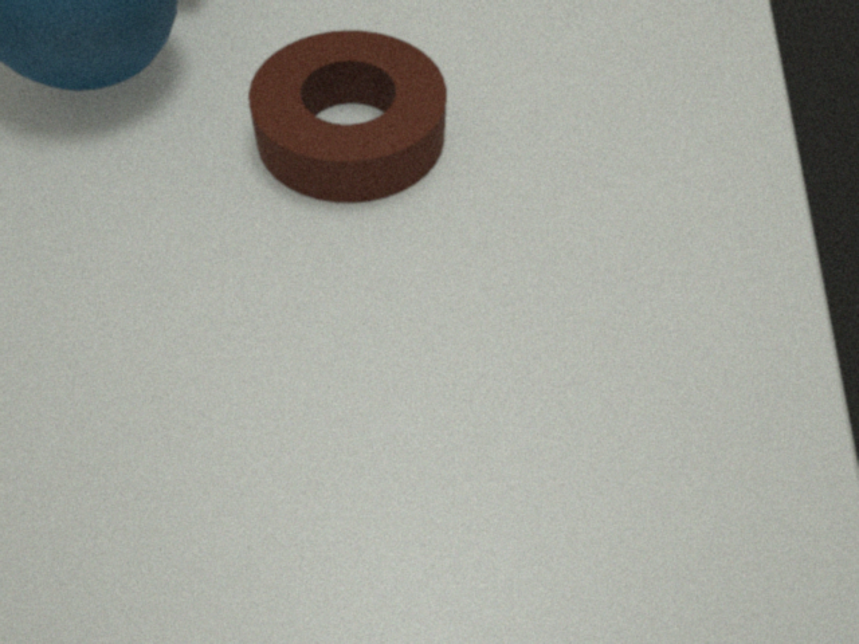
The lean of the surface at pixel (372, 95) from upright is 0 deg.
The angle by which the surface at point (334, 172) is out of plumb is 0 deg.
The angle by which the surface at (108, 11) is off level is 76 deg.
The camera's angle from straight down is 35 deg.
